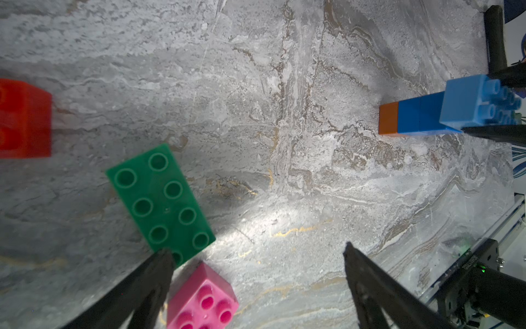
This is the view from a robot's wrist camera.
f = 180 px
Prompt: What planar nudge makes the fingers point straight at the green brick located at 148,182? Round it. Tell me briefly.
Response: Approximately 6 centimeters left and 3 centimeters up.

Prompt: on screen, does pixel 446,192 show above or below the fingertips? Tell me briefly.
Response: In the image, pixel 446,192 is above the fingertips.

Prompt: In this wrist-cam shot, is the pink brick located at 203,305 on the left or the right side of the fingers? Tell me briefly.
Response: Going by the photo, left.

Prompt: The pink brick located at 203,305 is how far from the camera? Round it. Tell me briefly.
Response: Maybe 11 centimeters.

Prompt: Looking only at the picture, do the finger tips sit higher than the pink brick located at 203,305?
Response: Yes.

